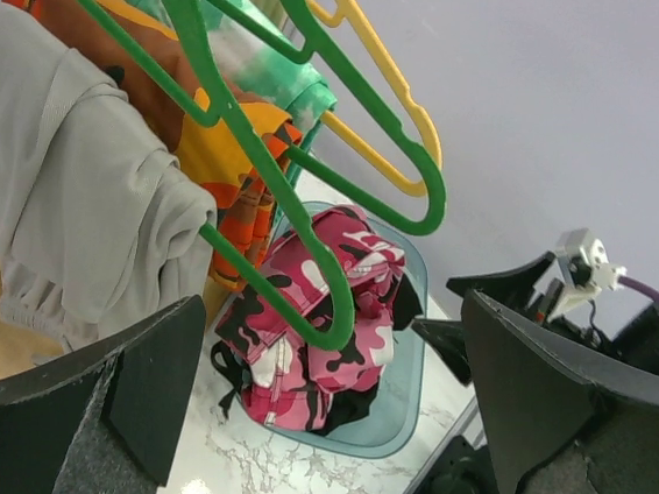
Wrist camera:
**Estimate the real-world distance between point (282, 286) and point (41, 393). Report lengths in mm. No need to be exact. Tell me briefly.**
My estimate is 442 mm.

**Point (507, 133) vs point (62, 50), which is nearer the lens? Tell me briefly.**
Going with point (62, 50).

**Report the depth value at point (41, 393). Report lengths in mm. No need to be exact. Tell me briefly.**
Estimated at 72 mm.

**Taking depth into account, what's the distance between point (507, 133) and point (62, 50)? Report lengths in mm. No need to be exact. Tell me briefly.**
It comes to 603 mm.

**Which is nearer to the camera, would you say: point (282, 286) or point (408, 323)? Tell me briefly.**
Closer: point (282, 286)

**Can you tell how far point (297, 456) is from the camera? Report lengths in mm. No need to be exact. Tell me briefly.**
Roughly 587 mm.

**Range to point (403, 329)? Report lengths in mm. No need to be exact. Tell me briefly.**
Somewhere near 665 mm.

